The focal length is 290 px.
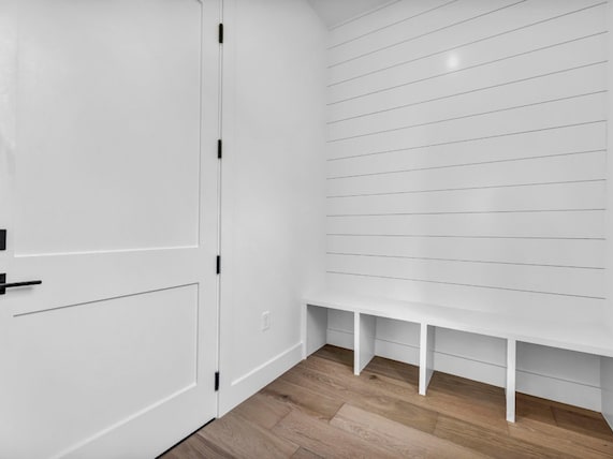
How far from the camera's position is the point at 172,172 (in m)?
1.41

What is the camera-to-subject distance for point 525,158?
1.77m

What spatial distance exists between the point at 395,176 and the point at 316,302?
1163 millimetres

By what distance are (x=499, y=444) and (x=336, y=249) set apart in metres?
1.62

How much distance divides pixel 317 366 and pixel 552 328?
1.51 meters

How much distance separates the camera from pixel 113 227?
4.01 feet

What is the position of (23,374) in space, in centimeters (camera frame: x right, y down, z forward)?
(-94, 48, 100)

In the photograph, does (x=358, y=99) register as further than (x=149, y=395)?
Yes

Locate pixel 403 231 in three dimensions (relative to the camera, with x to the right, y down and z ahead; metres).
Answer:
(0.75, 0.01, 2.22)

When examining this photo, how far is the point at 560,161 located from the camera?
1.68m

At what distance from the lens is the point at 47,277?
3.46ft

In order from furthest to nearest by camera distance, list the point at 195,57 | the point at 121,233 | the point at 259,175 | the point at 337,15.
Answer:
1. the point at 337,15
2. the point at 259,175
3. the point at 195,57
4. the point at 121,233

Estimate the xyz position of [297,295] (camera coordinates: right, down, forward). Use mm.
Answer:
(-61, 510, 2241)

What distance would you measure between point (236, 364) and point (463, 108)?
2.23m

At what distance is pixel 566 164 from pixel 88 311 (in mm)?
2544

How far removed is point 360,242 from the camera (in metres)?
2.44

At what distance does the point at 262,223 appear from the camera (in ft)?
6.27

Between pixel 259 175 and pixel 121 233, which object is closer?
pixel 121 233

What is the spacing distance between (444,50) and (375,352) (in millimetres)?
2356

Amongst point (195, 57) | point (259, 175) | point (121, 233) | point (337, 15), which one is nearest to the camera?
point (121, 233)

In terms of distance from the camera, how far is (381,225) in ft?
7.63

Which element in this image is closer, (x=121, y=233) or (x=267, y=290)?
(x=121, y=233)

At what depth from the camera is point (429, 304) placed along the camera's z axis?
2095mm
